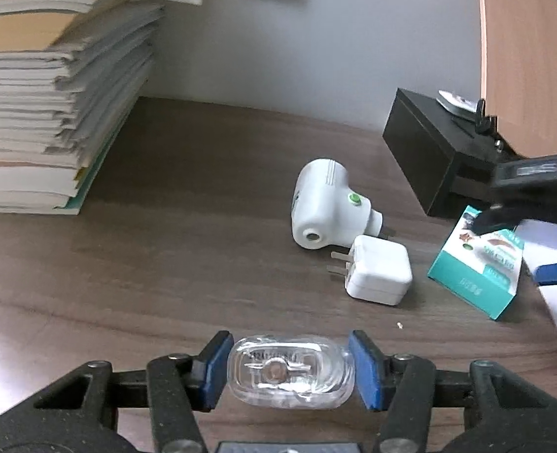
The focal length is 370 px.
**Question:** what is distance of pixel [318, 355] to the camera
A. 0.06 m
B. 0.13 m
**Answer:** B

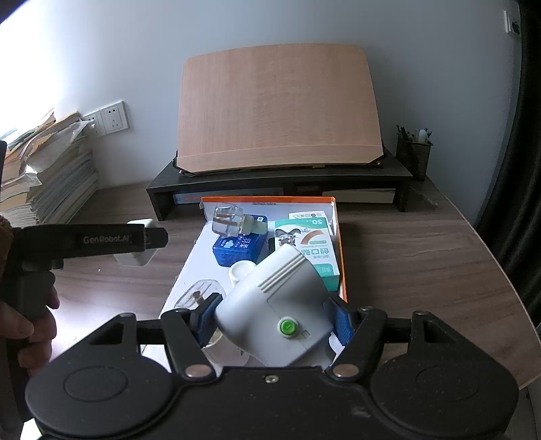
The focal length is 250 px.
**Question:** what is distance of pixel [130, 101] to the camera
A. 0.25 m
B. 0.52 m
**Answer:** B

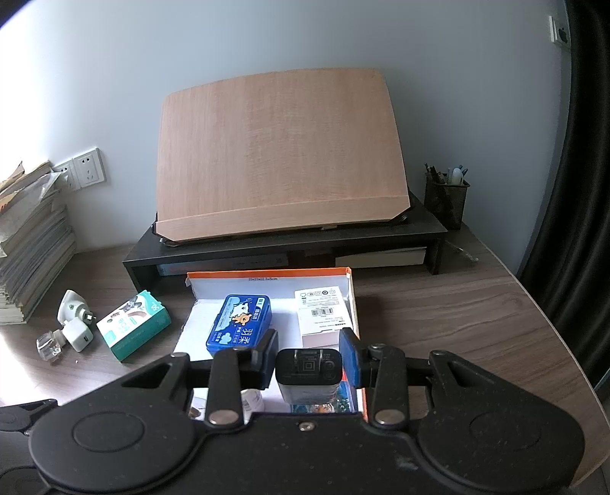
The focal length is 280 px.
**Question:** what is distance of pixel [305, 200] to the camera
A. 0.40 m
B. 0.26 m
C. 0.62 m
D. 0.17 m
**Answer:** A

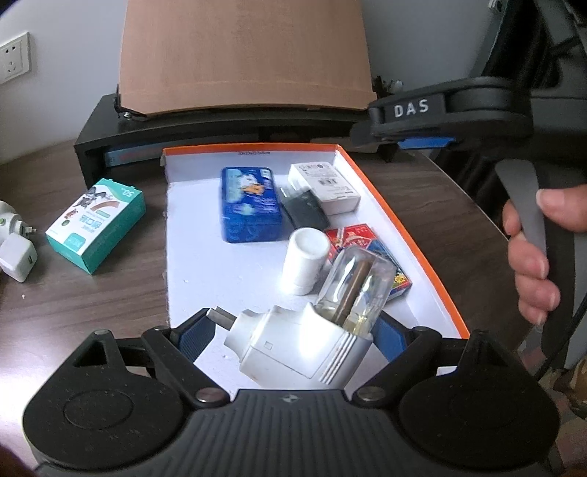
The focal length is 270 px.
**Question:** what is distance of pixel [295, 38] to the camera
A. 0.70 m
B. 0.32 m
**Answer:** B

